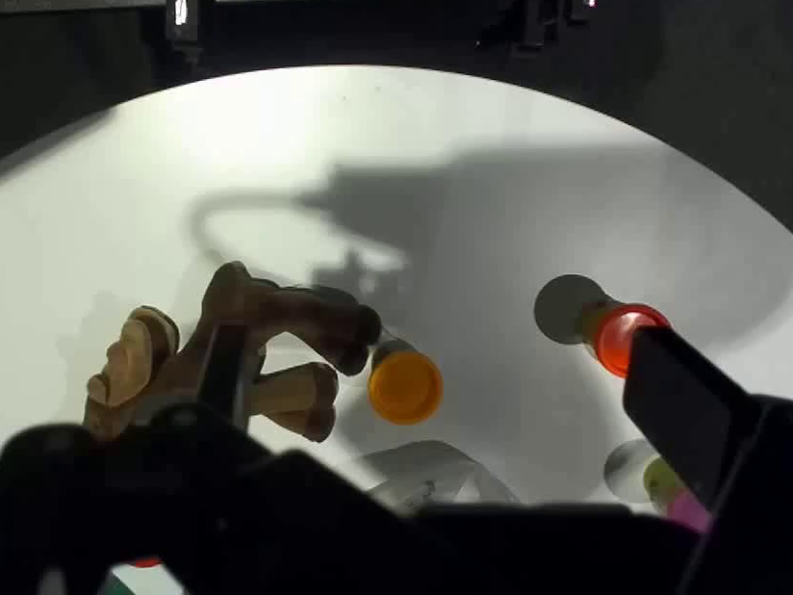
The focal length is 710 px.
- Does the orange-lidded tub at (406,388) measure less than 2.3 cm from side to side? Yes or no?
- No.
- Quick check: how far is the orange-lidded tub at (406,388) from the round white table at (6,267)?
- Approx. 30.4 cm.
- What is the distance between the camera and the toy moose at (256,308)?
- Approx. 47.4 cm.
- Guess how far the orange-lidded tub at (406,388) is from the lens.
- Approx. 47.2 cm.
